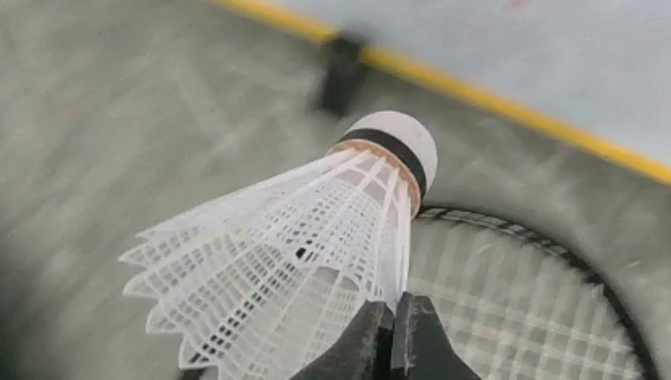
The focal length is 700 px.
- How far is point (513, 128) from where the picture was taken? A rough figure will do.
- Around 273 millimetres
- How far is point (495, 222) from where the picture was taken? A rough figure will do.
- Around 268 millimetres
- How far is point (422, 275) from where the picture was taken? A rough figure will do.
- Around 269 millimetres
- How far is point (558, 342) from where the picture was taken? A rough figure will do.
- Around 257 millimetres
